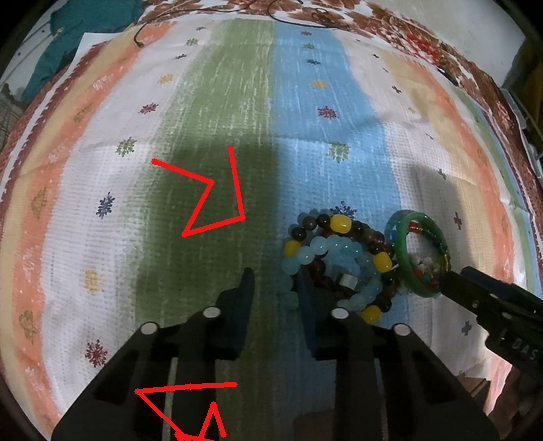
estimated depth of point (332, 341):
7 cm
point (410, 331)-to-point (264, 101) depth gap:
12 cm
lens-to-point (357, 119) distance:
19 cm
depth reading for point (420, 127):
20 cm
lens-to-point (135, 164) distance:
14 cm
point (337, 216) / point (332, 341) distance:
9 cm
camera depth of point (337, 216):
13 cm
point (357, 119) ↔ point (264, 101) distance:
10 cm
